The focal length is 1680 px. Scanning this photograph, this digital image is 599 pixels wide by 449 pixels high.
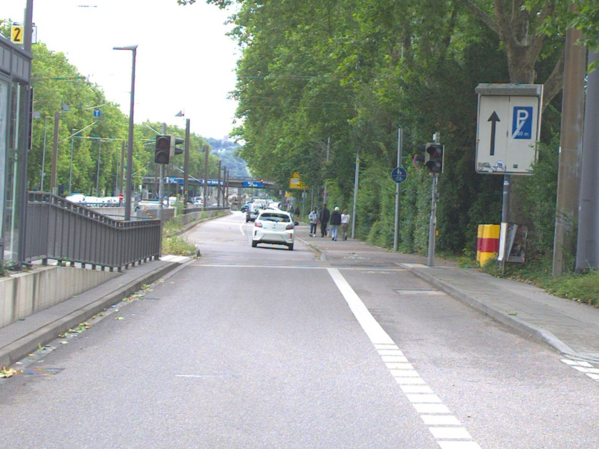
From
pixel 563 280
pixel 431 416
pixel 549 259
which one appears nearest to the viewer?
pixel 431 416

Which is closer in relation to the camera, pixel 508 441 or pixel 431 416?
pixel 508 441

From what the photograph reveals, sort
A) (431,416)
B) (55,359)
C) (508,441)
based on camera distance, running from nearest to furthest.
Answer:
(508,441) < (431,416) < (55,359)

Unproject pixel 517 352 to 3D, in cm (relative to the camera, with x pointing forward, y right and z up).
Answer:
(1815, 237, -138)

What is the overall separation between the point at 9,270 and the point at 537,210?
888 inches

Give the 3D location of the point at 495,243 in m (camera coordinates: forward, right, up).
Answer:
(44.75, 5.23, -0.49)

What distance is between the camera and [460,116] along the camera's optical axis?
4702 cm

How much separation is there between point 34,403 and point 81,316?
7857mm

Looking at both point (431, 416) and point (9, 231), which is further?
point (9, 231)

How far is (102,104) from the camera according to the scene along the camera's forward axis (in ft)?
244

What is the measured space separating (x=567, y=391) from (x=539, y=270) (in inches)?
887

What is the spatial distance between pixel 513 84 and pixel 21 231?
29.3 metres

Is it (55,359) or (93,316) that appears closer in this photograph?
(55,359)

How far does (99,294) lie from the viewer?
24698 millimetres

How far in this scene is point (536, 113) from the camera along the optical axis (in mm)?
37410

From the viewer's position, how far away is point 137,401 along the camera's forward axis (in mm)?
12962

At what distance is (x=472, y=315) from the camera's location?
24.4 metres

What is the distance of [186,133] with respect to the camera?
1748 inches

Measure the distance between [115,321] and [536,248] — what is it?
58.1 ft

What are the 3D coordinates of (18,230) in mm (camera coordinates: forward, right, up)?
(18845, -3149, -73)

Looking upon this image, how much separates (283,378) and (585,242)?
19549 millimetres

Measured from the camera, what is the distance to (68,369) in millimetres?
15430

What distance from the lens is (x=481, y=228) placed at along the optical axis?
49176 mm
